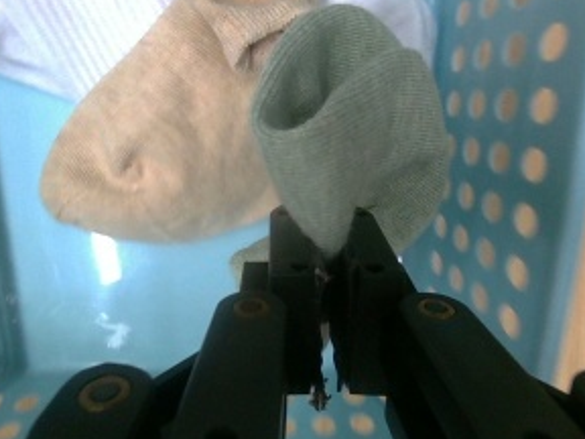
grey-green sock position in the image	(352, 118)
